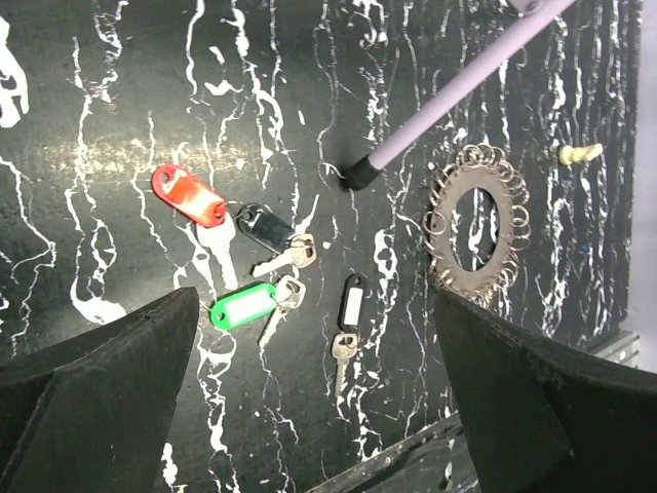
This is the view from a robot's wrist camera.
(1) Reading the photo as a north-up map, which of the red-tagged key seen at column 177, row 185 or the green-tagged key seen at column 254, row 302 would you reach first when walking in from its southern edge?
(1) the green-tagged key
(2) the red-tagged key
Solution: (1) the green-tagged key
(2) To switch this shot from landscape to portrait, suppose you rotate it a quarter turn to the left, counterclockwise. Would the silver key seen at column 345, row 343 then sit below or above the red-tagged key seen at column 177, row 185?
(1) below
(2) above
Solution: (2) above
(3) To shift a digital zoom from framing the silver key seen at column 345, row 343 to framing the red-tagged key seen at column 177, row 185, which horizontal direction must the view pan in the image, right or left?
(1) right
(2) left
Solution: (2) left
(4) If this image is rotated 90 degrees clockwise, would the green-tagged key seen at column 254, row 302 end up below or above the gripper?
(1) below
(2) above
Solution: (2) above
